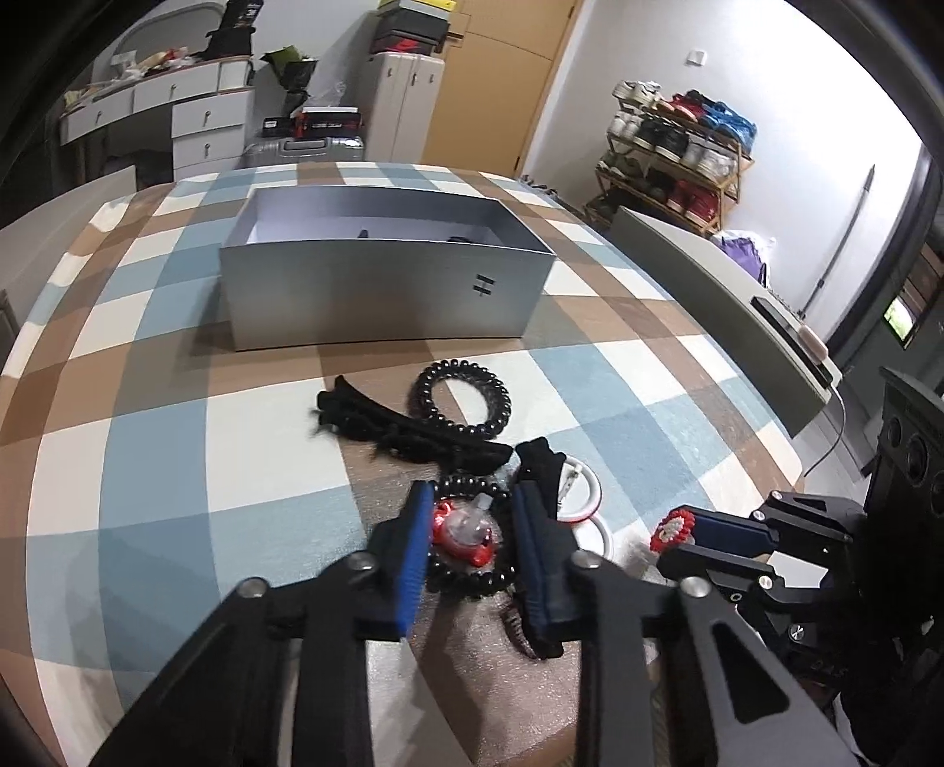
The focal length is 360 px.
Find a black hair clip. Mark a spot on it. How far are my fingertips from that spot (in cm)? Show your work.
Where the fingertips would meet: at (472, 498), depth ≈ 13.1 cm
Black hair clip: at (355, 416), depth ≈ 15.2 cm
Ahead = object depth − fingertip depth = 15.2 − 13.1 = 2.1 cm
Right of the fingertips ≈ -5.0 cm
Down from the fingertips ≈ -2.9 cm
Distance = √(ahead² + right² + down²) = √(2.1² + (-5.0)² + (-2.9)²) = 6.1 cm
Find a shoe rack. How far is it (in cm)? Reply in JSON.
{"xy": [729, 187], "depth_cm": 100.5}
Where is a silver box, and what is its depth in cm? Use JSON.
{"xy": [302, 272], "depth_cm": 15.2}
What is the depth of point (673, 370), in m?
0.274
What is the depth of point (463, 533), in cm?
12.8
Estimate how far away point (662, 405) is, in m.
0.236
